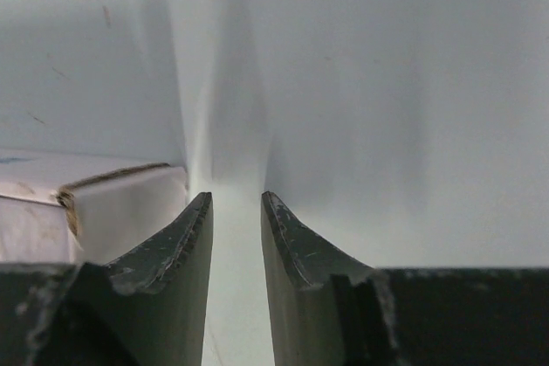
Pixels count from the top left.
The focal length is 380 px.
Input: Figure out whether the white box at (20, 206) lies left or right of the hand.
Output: left
